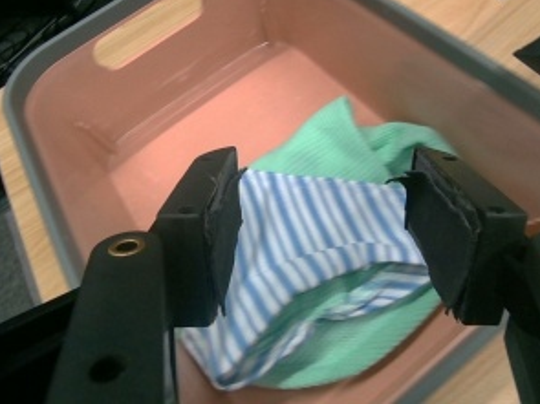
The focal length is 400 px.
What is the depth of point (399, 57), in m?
0.216
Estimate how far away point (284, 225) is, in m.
0.217
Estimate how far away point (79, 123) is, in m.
0.273
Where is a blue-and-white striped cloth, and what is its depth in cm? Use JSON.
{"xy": [321, 231], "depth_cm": 21.4}
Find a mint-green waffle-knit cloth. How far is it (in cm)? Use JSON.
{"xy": [341, 150], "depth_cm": 23.4}
